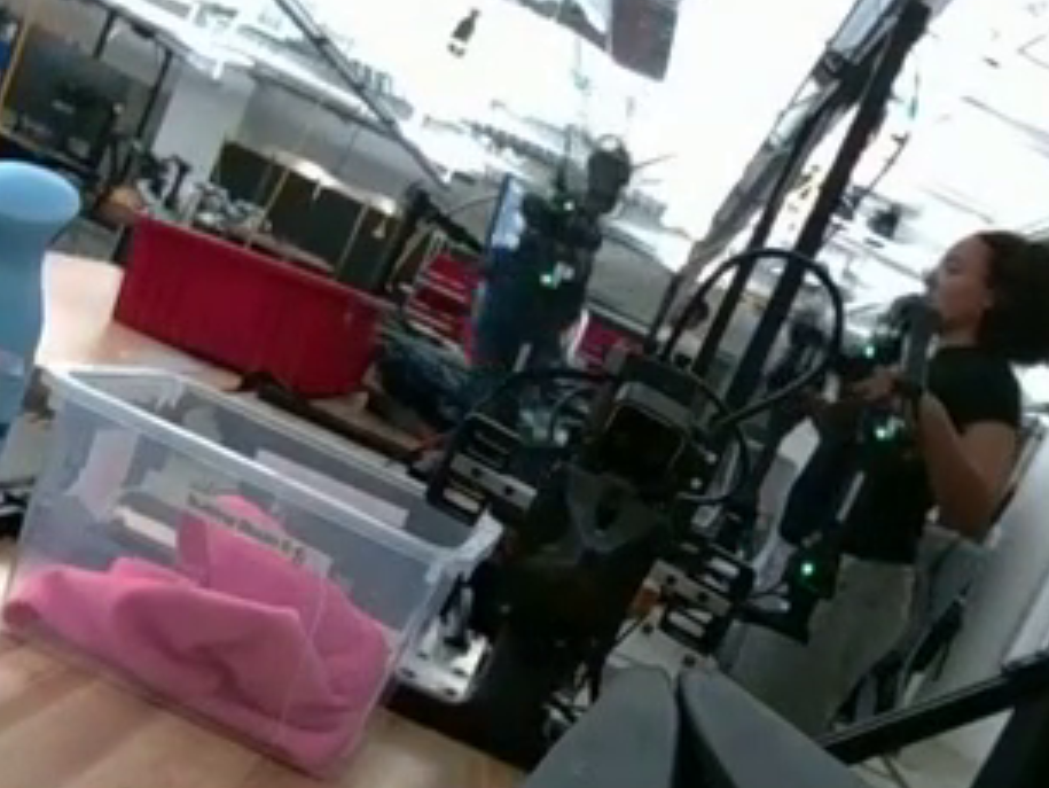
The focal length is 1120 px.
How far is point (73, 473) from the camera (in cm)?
60.2
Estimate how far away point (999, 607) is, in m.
4.104
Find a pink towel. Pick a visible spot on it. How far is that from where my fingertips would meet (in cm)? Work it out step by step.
Where the fingertips would meet: at (685, 726), depth ≈ 11.0 cm
Pink towel: at (235, 631), depth ≈ 61.5 cm
Forward = object depth - fingertip depth = 61.5 - 11.0 = 50.5 cm
Right of the fingertips ≈ -20.1 cm
Down from the fingertips ≈ 3.6 cm
Distance = √(forward² + right² + down²) = √(50.5² + (-20.1)² + 3.6²) = 54.5 cm
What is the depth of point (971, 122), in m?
5.059
